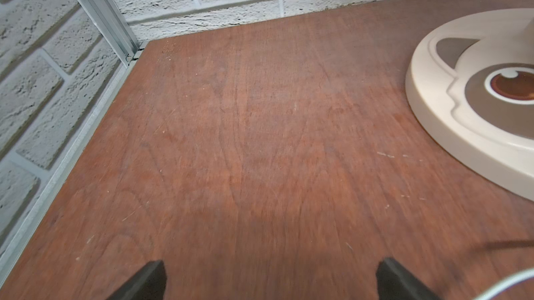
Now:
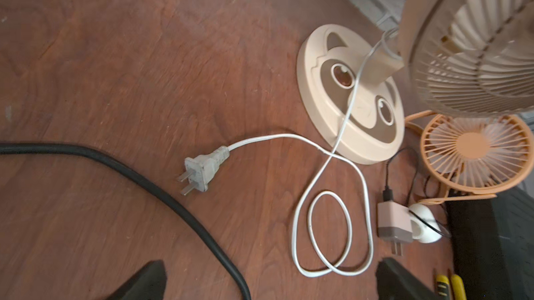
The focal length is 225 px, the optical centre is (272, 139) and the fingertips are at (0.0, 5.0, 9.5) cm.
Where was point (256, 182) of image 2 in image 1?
out of view
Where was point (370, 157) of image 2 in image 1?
out of view
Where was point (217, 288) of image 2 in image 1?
out of view
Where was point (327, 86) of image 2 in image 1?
[505, 122]
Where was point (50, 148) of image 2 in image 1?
out of view
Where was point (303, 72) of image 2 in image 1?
[441, 127]
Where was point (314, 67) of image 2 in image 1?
[455, 108]
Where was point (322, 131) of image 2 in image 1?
out of view
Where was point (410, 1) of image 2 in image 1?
out of view
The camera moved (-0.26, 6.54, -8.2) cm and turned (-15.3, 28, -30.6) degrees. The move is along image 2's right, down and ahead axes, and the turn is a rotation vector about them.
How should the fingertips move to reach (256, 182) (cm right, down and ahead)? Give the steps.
In image 1: out of view, so can't triangulate
Depth by eye: about 22.7 cm
Right of the camera: about -1.7 cm
Down from the camera: about 4.1 cm
From the fingertips = (right, down, depth) - fingertips = (-1.7, 4.1, 22.7) - (0.0, 5.0, 9.5) = (-1.7, -0.9, 13.2) cm
Would the fingertips close on that exact spot? no
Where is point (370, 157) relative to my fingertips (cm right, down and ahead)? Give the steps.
In image 1: out of view, so can't triangulate
Depth by eye: about 30.8 cm
Right of the camera: about 13.4 cm
Down from the camera: about 2.3 cm
From the fingertips = (right, down, depth) - fingertips = (13.4, 2.3, 30.8) - (0.0, 5.0, 9.5) = (13.4, -2.7, 21.3) cm
Would the fingertips close on that exact spot? no
